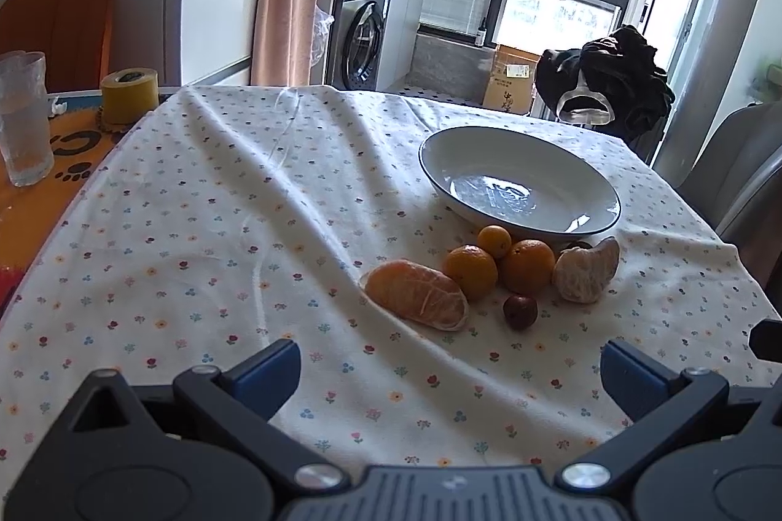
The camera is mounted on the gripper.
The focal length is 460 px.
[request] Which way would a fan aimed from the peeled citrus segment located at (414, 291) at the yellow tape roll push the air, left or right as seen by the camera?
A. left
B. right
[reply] A
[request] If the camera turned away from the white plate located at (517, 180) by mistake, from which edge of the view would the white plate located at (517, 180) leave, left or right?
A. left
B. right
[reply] B
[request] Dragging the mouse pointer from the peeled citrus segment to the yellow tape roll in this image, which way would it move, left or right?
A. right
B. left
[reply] B
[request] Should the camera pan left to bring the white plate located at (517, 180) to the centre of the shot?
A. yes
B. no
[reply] B
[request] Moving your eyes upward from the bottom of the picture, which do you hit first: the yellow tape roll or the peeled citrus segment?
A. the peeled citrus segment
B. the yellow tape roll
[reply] A
